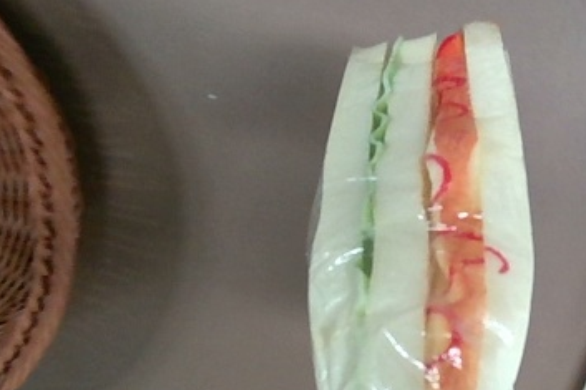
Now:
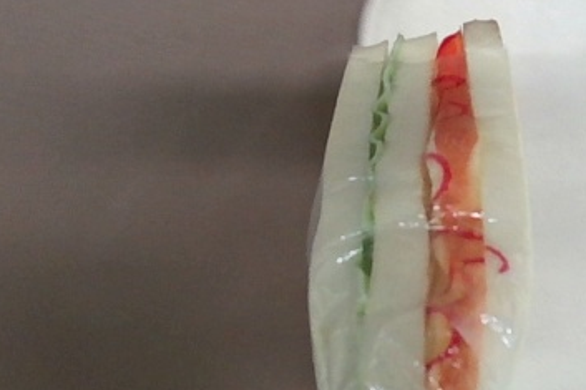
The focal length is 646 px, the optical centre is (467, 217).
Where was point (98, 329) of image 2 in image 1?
hidden
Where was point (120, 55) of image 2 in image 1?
hidden
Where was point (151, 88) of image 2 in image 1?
hidden
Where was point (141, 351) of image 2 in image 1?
hidden
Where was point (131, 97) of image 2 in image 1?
hidden
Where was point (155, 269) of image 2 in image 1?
hidden
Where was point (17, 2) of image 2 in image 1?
hidden
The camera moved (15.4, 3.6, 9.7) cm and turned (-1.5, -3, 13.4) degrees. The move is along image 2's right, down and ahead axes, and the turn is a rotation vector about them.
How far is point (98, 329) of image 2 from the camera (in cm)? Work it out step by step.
Match in image 1: hidden, so can't triangulate
Depth ≈ 29.3 cm
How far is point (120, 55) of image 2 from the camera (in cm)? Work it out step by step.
Match in image 1: hidden, so can't triangulate
Depth ≈ 25.8 cm
